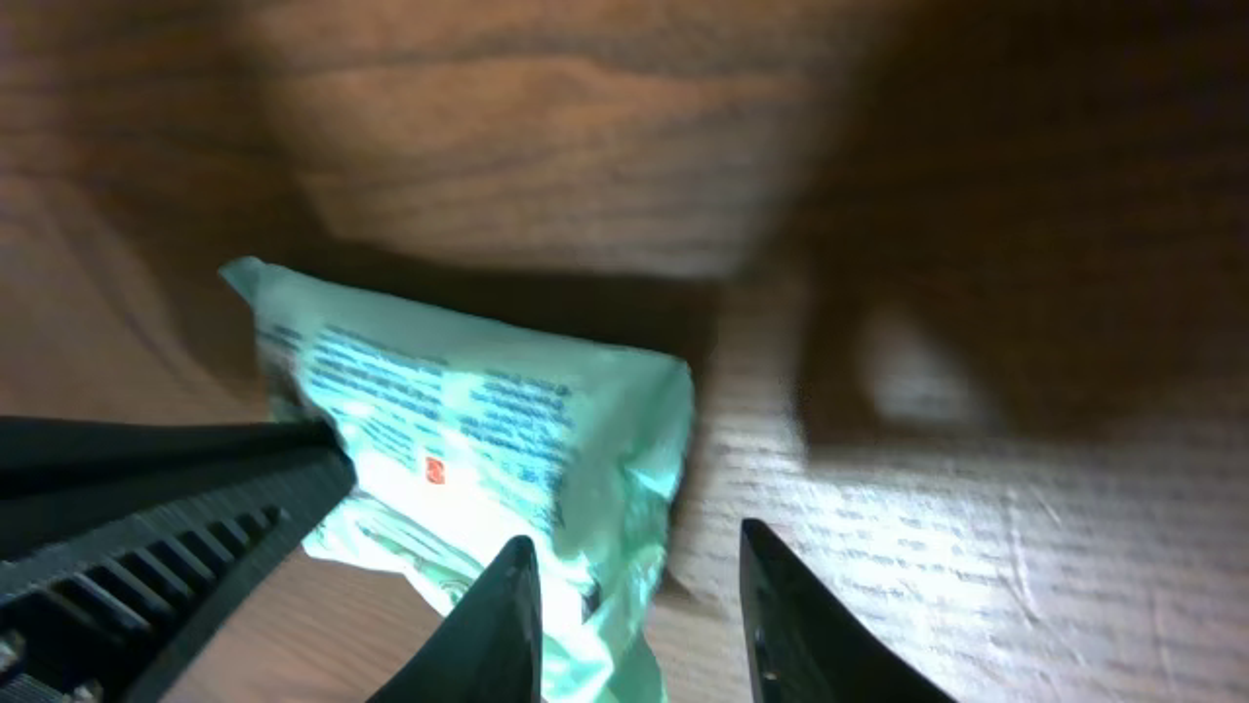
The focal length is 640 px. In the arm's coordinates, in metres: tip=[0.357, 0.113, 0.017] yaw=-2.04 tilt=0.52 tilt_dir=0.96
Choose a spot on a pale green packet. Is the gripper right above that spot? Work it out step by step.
Pale green packet: at (514, 428)
Going straight down, the gripper lands at: (663, 526)
Error right in the image ≈ -0.022 m
Error up in the image ≈ 0.018 m
Image right, in the arm's axes = (cos(yaw), sin(yaw)) = (cos(-2.04), sin(-2.04)) = (-0.452, -0.892)
Image up, in the arm's axes = (-sin(yaw), cos(yaw)) = (0.892, -0.452)
Move = error right × image right + error up × image up = -0.022 × (-0.452, -0.892) + 0.018 × (0.892, -0.452) = (0.026, 0.011) m
Target = tip + move = (0.357, 0.113) + (0.026, 0.011) = (0.383, 0.124) m
Length of the move = √(0.026² + 0.011²) = 0.028 m
Lined up (within 0.02 m)? 0.028 ≥ 0.02, so no
